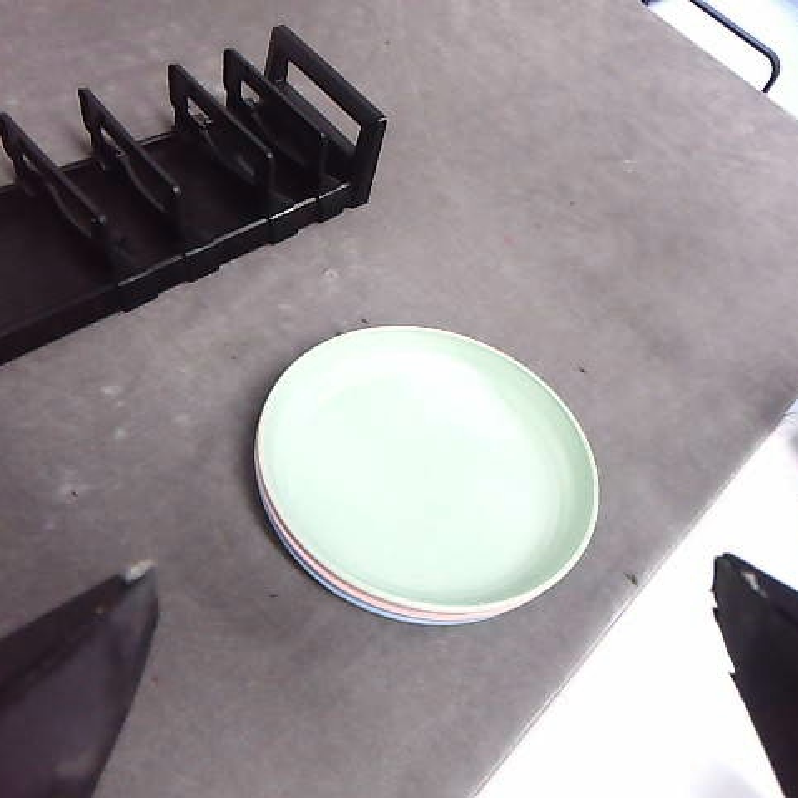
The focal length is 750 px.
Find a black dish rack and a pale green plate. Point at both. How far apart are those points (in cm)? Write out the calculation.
Black dish rack: at (4, 270), depth ≈ 47.0 cm
Pale green plate: at (426, 466), depth ≈ 47.4 cm
Difference in the image plane ≈ 28.8 cm
Depth difference = 47.4 - 47.0 = 0.4 cm
Distance = √(difference in the image plane² + depth difference²) = √(28.8² + 0.4²) = 28.8 cm
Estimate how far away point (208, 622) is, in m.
0.39
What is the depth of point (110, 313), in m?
0.48
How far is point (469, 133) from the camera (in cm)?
68.9
